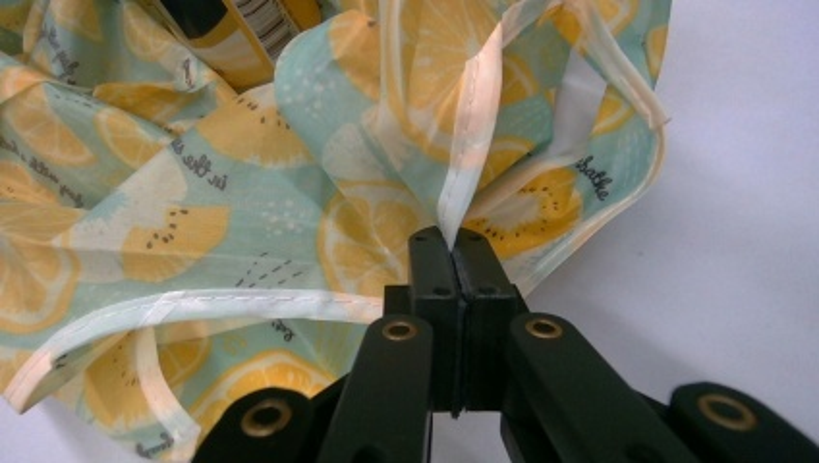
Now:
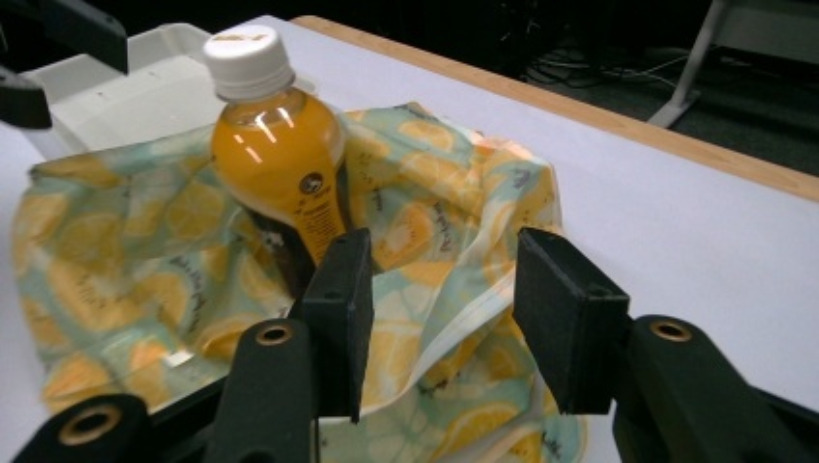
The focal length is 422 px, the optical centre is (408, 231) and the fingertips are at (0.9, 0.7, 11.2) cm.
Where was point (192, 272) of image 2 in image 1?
[52, 32]
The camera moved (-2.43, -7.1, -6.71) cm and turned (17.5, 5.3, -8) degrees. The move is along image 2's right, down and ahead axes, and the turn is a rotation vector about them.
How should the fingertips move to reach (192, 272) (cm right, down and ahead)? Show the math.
Match in image 1: (52, 32)
Lens distortion: small
Without the rotation = (52, 32) rotated by (-17.5, -5.3, 8) degrees = (47, 117)
Disparity in y = 117 - 272 = -155 px
Pixels from centre = 117 - 231 = -114 px
Depth = (focal length · move down - pixels from centre · move ahead) / disparity = (422 · (-7.1) - (-114) · (-6.71)) / (-155) = (-2996.2 - 764.94) / (-155) = -3761.14 / (-155) = 24.3 cm
Right of the camera ≈ -12.6 cm
Down from the camera ≈ 2.4 cm
From the fingertips = (right, down, depth) - fingertips = (-12.6, 2.4, 24.3) - (0.9, 0.7, 11.2) = (-13.5, 1.7, 13.1) cm
Would closing now pinch that exact spot? no
